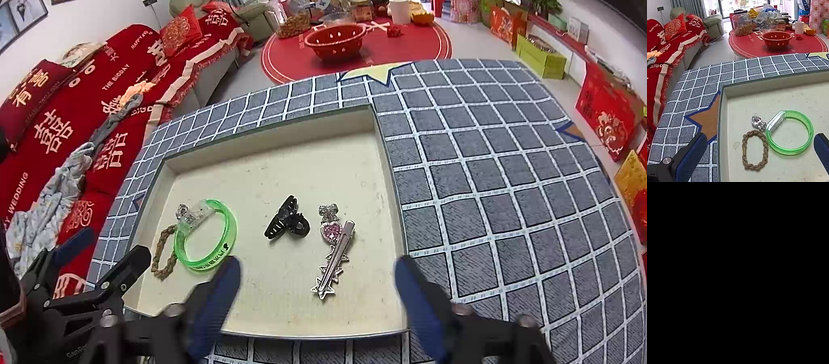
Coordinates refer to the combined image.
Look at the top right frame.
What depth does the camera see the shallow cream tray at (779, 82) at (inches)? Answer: Looks like 10.1 in.
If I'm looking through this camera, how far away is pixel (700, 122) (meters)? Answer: I'd say 0.249 m.
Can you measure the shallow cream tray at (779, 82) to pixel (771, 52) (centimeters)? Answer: approx 46.4 cm
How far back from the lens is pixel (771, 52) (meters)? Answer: Somewhere near 0.667 m.
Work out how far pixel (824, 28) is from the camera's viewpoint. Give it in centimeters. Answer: Its depth is about 182.2 cm.
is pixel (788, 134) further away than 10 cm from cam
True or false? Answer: true
